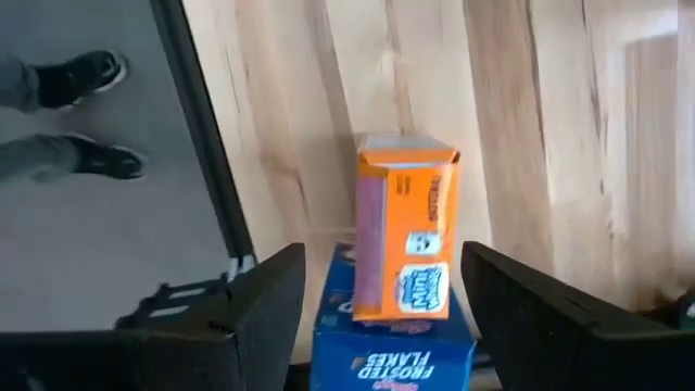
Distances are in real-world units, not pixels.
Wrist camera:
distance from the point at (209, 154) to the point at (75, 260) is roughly 108.3 cm
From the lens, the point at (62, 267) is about 104.9 cm away.
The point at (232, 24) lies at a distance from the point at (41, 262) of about 121.6 cm.
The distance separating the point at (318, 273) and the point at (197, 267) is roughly 86.9 cm.
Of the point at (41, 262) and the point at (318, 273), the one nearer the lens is the point at (318, 273).
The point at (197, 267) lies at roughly 102.4 cm from the camera.
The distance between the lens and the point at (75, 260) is 104.0 cm.
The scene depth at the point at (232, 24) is 24.2 cm.
